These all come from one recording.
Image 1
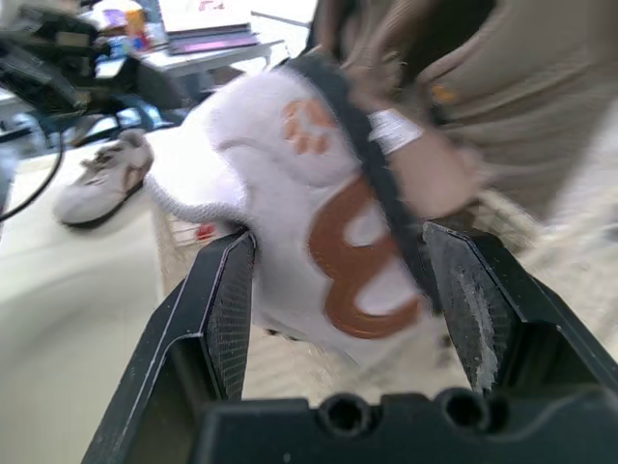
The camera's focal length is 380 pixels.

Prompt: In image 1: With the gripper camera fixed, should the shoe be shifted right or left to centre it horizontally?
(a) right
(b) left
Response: a

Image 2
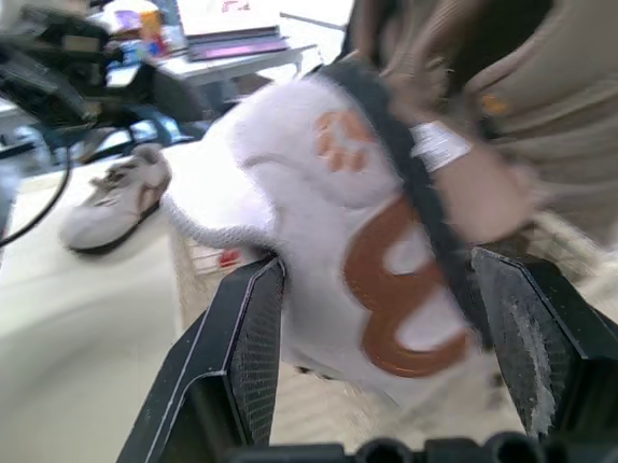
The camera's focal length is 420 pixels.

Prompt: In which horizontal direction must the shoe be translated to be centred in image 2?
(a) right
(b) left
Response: a

